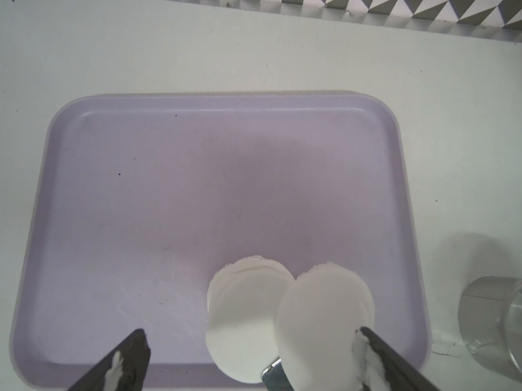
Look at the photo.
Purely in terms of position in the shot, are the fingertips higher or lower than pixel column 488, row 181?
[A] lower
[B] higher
[A]
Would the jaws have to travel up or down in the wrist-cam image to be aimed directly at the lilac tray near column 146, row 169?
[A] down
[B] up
[B]
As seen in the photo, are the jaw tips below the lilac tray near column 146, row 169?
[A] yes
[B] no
[A]
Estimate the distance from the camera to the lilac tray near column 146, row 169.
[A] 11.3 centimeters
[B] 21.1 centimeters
[B]
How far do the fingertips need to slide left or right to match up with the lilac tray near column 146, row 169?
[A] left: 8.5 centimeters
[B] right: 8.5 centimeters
[A]
